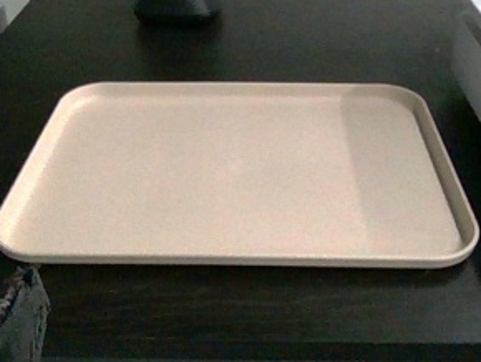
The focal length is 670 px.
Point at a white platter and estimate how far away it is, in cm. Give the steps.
Pixel: (141, 171)
Edge pixels: (23, 170), (456, 177)
Size in pixels = sqrt((456 - 23)**2 + (177 - 170)**2) = 433 px
True size ~ 30.3 cm
Distance = focal length * true size / size in pixels = 670 * 30.3 / 433 = 46.9 cm
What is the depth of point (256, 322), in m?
0.370
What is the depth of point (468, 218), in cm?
42.2
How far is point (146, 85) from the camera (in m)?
0.584
